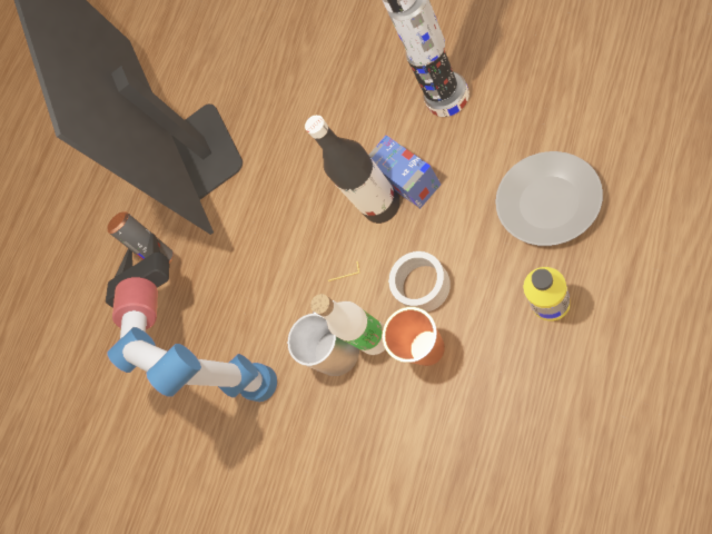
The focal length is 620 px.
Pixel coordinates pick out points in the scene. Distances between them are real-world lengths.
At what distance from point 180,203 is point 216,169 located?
28.3cm

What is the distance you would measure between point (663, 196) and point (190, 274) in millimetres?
911

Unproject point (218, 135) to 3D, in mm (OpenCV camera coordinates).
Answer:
(-309, -297, 1407)

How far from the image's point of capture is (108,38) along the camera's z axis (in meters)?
1.314

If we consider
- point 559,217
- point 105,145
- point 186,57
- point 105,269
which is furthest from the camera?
point 186,57

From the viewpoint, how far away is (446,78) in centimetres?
113.2

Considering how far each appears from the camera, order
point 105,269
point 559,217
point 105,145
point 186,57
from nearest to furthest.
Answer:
point 105,145 → point 559,217 → point 105,269 → point 186,57

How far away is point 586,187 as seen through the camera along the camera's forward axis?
1050 millimetres

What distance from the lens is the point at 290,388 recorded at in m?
1.148

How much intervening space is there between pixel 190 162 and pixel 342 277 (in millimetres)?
488

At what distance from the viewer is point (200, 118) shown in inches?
56.88

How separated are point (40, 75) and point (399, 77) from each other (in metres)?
0.672

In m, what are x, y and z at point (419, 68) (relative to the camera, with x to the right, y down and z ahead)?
(0.112, -0.347, 1.091)

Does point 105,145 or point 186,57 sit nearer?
point 105,145

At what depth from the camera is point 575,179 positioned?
106.5cm

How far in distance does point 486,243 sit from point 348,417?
38.9 centimetres

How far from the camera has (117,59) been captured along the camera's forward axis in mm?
1282

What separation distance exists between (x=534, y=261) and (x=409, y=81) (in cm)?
46.7

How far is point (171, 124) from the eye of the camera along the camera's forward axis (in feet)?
4.200

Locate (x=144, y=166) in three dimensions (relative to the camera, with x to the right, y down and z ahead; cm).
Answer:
(-35.9, -17.1, 105.9)

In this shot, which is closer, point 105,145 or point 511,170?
point 105,145

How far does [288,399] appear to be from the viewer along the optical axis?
1143 millimetres

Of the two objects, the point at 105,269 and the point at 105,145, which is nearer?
the point at 105,145
